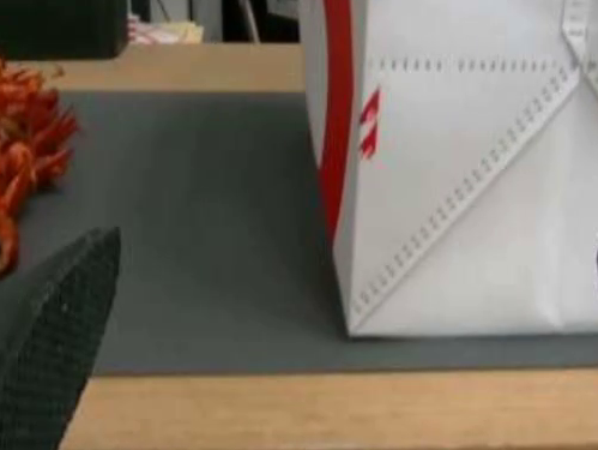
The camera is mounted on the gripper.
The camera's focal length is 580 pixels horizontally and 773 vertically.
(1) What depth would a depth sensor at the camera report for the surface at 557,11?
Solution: 22.8 centimetres.
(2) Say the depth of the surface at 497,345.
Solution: 26.3 centimetres.
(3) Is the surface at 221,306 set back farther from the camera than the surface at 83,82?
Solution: No.
